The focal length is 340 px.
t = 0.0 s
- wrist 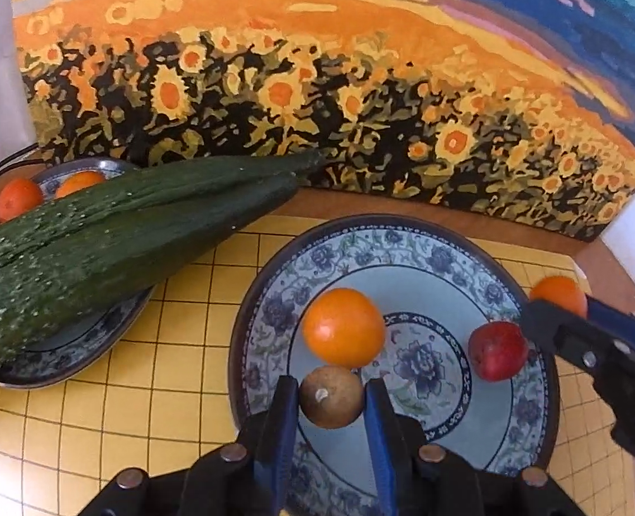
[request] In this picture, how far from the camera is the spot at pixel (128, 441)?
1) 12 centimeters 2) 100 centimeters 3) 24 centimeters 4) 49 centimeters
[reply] 1
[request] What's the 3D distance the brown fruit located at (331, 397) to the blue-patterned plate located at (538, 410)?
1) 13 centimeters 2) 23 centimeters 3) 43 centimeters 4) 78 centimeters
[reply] 1
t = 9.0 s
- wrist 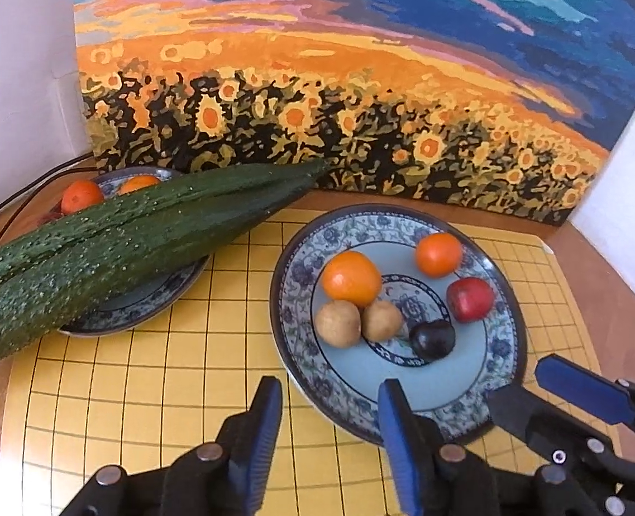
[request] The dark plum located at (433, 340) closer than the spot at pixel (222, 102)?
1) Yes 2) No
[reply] 1
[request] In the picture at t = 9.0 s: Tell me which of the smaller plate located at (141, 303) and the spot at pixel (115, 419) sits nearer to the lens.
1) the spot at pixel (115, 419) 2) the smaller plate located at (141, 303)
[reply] 1
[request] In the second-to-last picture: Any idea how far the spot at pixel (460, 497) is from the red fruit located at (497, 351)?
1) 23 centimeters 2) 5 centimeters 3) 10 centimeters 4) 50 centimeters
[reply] 3
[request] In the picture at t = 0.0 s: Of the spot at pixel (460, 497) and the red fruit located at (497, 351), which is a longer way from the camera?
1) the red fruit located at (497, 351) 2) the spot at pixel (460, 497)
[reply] 1
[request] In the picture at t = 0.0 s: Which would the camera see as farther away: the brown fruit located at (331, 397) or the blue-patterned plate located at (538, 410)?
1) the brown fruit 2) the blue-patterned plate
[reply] 2
